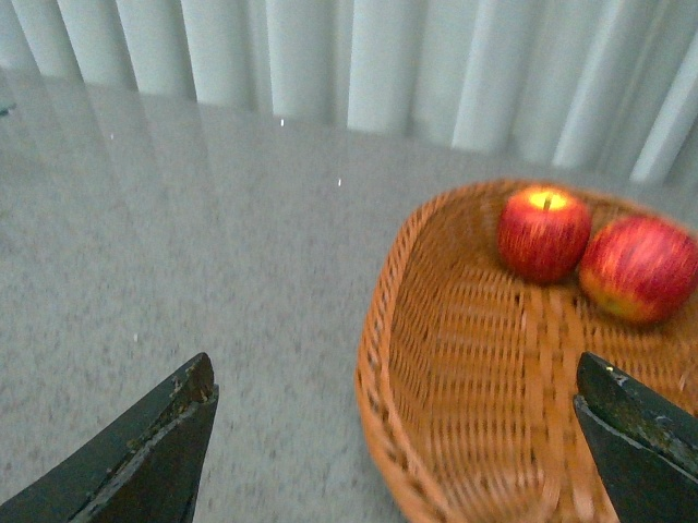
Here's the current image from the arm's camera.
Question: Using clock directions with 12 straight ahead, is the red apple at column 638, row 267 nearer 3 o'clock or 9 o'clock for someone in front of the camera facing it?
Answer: 9 o'clock

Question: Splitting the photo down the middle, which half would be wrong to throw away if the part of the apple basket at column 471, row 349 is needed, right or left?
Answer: right

